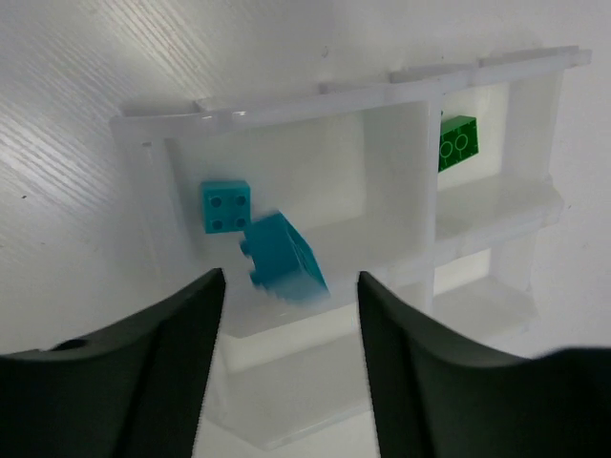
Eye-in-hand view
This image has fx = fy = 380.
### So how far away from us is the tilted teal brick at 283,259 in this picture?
23.1 cm.

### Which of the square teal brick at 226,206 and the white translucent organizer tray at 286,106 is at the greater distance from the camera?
The square teal brick.

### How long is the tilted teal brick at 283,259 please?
6.3 cm.

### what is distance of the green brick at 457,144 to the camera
30.6 cm.

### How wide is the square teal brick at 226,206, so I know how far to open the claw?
3.2 cm.

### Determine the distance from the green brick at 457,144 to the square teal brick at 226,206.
19.4 cm.

